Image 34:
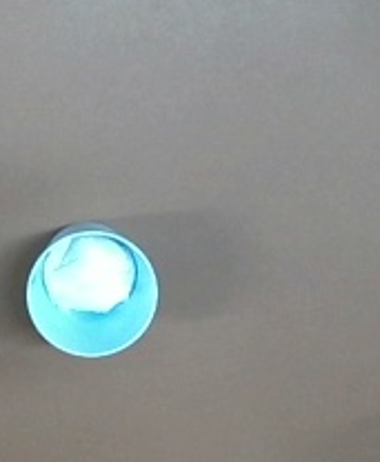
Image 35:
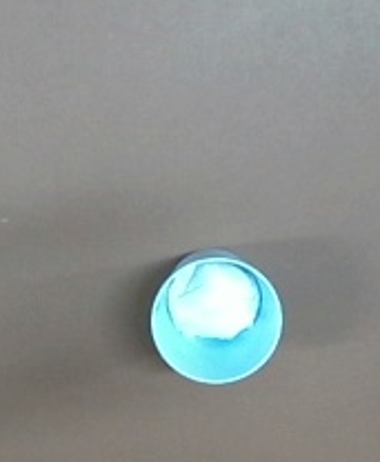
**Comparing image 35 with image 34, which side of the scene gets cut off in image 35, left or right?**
right

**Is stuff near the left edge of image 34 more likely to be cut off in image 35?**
no

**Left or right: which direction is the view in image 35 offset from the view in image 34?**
left

